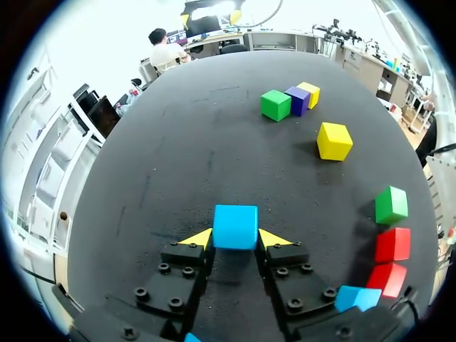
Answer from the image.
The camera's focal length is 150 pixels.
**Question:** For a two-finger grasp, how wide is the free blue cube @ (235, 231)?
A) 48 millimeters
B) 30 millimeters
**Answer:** B)

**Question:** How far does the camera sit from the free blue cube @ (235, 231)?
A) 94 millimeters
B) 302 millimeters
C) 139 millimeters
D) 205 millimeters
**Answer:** A)

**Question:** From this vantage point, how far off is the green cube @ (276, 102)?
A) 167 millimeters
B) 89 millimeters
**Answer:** A)

